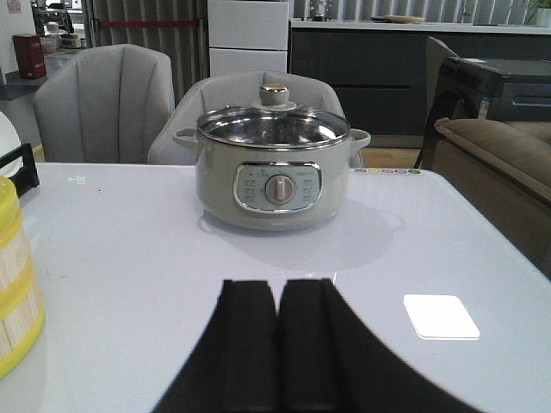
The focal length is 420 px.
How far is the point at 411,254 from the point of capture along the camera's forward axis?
594mm

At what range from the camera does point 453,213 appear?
0.716 m

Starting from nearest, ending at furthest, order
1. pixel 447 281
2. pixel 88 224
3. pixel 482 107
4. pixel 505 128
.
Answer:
pixel 447 281 → pixel 88 224 → pixel 505 128 → pixel 482 107

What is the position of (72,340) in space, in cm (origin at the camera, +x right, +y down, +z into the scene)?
(-20.0, 14.4, 42.8)

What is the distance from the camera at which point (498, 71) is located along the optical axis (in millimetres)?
1723

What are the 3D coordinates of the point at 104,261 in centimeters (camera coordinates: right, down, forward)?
(-21.9, 8.5, 55.4)

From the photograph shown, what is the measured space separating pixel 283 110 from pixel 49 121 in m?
1.122

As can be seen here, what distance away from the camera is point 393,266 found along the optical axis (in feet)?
1.853

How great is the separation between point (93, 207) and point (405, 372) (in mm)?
694

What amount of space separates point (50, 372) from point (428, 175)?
74.4 centimetres

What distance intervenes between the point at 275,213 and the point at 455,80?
5.956 feet

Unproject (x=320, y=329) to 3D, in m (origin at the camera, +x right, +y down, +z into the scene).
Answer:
(0.011, 0.031, 0.098)

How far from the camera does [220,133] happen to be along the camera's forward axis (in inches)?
24.04

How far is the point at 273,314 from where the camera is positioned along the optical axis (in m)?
0.105

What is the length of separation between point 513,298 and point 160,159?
714mm

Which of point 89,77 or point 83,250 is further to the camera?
point 89,77

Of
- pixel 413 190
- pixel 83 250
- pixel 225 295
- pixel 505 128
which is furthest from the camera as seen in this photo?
pixel 505 128

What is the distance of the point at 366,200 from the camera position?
756mm

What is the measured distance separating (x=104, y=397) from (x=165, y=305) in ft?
0.410

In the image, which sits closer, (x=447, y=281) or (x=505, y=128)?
(x=447, y=281)

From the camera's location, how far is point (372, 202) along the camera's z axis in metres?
0.746

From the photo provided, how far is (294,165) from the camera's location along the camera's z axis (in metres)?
0.566

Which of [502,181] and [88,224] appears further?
[502,181]
